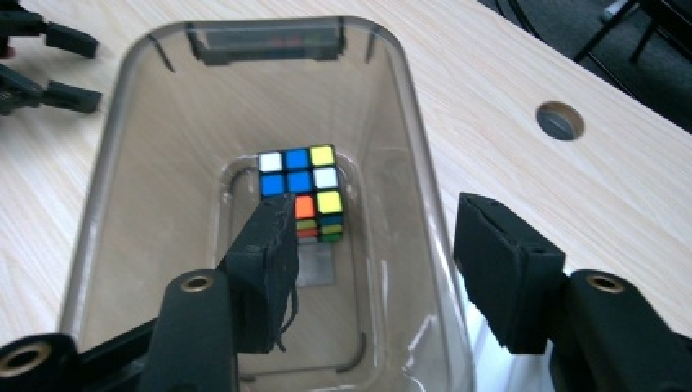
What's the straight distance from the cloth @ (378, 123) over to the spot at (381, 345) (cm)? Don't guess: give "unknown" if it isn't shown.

unknown

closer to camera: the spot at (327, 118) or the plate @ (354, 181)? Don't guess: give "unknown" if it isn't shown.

unknown

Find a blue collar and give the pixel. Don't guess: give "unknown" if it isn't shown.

unknown

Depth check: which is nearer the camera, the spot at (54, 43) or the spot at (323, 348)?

spot at (323, 348)

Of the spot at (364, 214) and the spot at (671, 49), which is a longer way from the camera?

spot at (671, 49)

